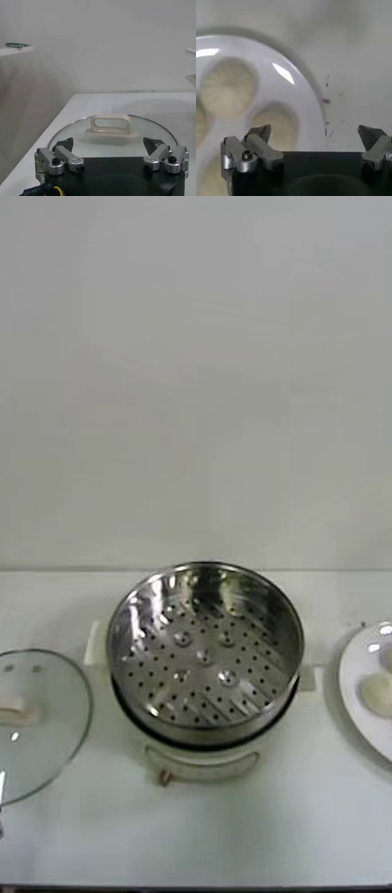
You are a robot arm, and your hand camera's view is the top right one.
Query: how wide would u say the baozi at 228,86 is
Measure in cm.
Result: 7.8 cm
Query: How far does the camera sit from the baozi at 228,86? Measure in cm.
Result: 34.6 cm
